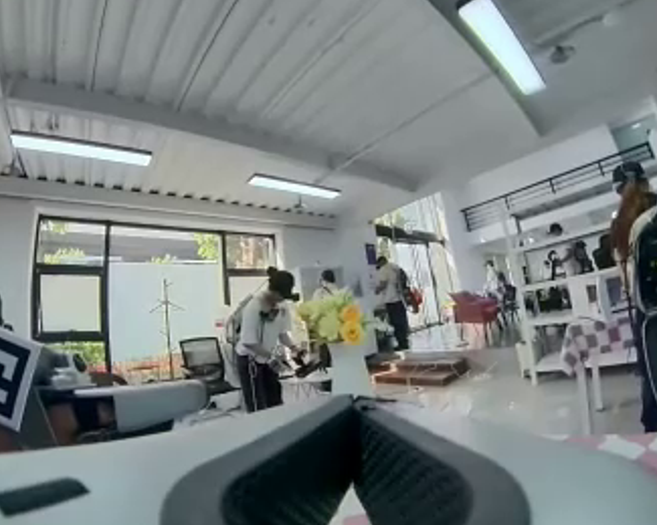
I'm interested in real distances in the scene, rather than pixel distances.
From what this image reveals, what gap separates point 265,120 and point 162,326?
3174 mm

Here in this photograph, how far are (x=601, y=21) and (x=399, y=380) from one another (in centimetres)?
435.5

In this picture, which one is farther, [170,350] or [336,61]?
[170,350]

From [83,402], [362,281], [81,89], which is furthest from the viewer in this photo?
[362,281]

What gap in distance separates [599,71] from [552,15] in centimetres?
116.9

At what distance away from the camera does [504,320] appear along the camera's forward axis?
5.364 m

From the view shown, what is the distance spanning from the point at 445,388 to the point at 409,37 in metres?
3.588

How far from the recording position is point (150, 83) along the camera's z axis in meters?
2.034

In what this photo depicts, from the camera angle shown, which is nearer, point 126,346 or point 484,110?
point 484,110

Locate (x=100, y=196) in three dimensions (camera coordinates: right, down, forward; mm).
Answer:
(-3062, -825, 3531)

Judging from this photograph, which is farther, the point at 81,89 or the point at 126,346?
the point at 126,346

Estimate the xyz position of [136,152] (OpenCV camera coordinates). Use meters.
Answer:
(-1.687, -0.930, 2.340)

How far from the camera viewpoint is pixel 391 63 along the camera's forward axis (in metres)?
2.145

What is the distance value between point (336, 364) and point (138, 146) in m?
3.351

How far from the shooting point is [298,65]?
210.2cm

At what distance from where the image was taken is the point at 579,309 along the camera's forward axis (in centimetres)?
163.8

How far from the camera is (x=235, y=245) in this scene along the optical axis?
4.820 meters

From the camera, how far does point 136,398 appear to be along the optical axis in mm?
203

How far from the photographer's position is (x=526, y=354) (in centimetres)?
296.6

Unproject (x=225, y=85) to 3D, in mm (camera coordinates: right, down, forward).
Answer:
(-868, -1437, 2222)

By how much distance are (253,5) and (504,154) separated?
11.140 ft

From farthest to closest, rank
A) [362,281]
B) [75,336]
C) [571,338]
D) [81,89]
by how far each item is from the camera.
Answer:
[362,281], [75,336], [81,89], [571,338]

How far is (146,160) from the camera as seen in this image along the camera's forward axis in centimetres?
245.6
